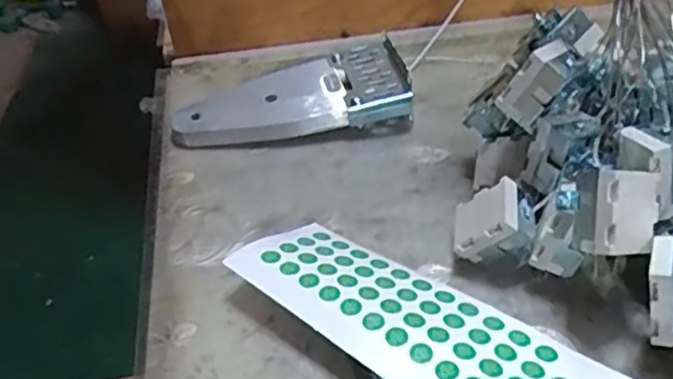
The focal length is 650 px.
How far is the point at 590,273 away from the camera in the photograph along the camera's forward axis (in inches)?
13.22

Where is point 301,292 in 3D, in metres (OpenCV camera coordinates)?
(-0.016, 0.049, 0.307)

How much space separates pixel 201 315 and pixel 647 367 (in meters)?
0.210

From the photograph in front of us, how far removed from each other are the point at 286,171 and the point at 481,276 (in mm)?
142

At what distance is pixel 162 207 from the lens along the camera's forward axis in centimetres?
39.1

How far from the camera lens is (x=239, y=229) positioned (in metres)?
0.374

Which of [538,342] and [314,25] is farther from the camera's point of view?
[314,25]

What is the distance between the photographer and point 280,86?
17.91 inches

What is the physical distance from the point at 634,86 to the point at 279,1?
0.299 m

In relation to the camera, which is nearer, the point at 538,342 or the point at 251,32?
the point at 538,342

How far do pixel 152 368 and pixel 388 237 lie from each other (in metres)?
0.141

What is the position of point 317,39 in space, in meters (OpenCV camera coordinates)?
(-0.016, -0.126, 0.547)

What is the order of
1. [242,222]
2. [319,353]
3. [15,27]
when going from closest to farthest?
[319,353], [242,222], [15,27]

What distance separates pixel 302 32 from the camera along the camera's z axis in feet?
1.789

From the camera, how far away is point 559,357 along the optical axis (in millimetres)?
283

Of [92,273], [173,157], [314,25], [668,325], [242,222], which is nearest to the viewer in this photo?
[668,325]

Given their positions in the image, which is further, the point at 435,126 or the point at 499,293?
the point at 435,126

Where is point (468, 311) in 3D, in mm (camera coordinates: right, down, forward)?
(62, 58, 307)

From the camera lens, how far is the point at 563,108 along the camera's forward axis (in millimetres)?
323

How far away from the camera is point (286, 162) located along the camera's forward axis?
421 millimetres

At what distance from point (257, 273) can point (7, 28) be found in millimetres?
2163

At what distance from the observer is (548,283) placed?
0.330 meters

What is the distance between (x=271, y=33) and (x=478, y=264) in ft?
0.949
